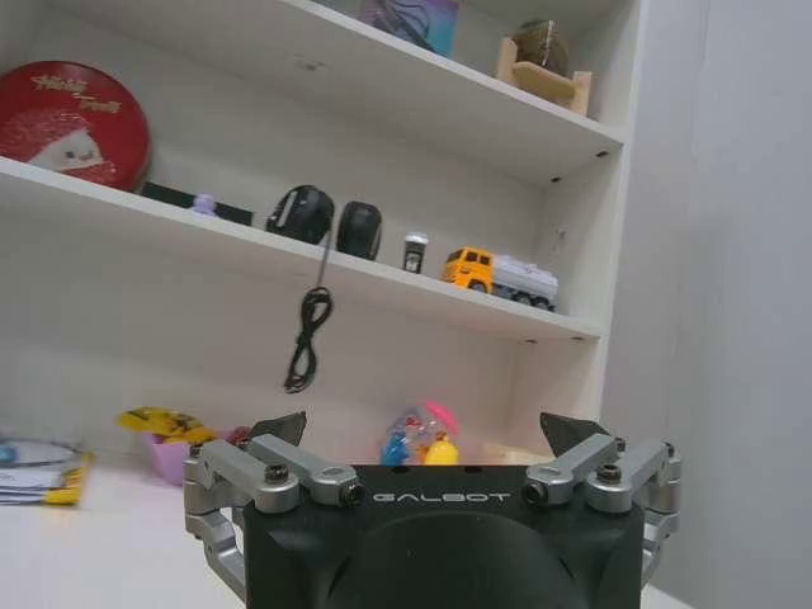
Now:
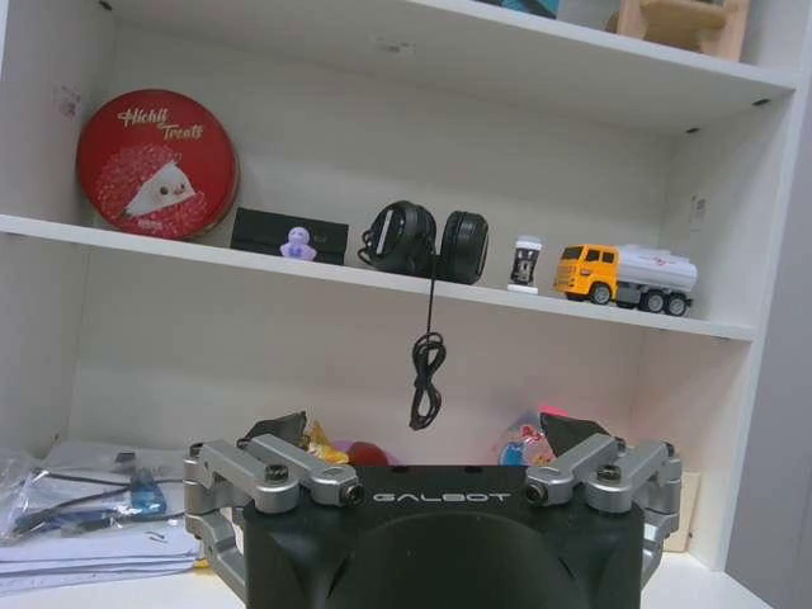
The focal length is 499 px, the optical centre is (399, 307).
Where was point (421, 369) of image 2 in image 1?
[307, 323]
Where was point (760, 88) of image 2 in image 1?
[601, 140]
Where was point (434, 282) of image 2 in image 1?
[329, 249]
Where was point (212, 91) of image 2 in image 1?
[134, 82]
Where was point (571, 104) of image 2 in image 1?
[459, 143]
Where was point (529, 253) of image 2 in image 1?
[416, 246]
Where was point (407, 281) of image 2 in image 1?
[304, 246]
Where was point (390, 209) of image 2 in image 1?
[294, 191]
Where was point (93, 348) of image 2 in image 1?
out of view
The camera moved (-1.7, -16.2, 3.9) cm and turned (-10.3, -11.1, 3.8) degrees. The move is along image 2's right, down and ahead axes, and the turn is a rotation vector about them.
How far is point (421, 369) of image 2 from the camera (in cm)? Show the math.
Match in image 1: (307, 323)
Lens distortion: small
Without the rotation = (307, 323) rotated by (10.3, 11.1, -3.8) degrees = (403, 236)
Parallax in y = 236 − 369 = -133 px
Pixels from centre = 236 − 307 = -71 px
Depth = (focal length × move down − pixels from centre × move ahead) / parallax = (499 × (-16.2) − (-71) × 3.9) / (-133) = (-8083.8 − (-276.9)) / (-133) = -7806.9 / (-133) = 58.7 cm
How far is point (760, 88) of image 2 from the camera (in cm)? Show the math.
Match in image 1: (601, 140)
Lens distortion: small
Without the rotation = (601, 140) rotated by (10.3, 11.1, -3.8) degrees = (733, -14)
Parallax in y = -14 − 88 = -102 px
Pixels from centre = -14 − 307 = -321 px
Depth = (focal length × move down − pixels from centre × move ahead) / parallax = (499 × (-16.2) − (-321) × 3.9) / (-102) = (-8083.8 − (-1251.9)) / (-102) = -6831.9 / (-102) = 67.0 cm
